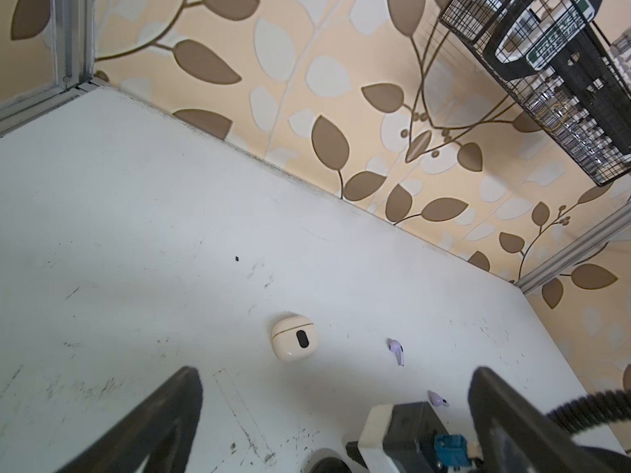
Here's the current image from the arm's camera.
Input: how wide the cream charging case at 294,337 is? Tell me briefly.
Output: Best guess: 5.1 cm.
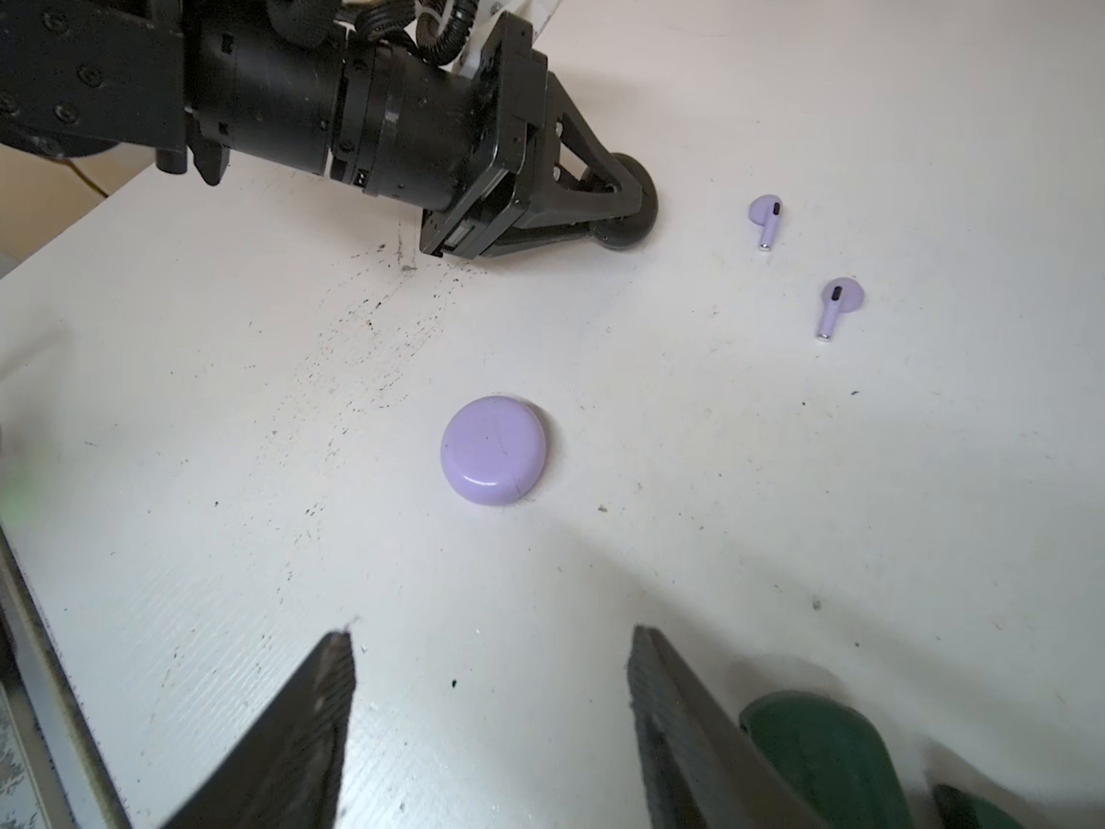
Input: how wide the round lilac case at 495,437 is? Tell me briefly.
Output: Best guess: 4.8 cm.
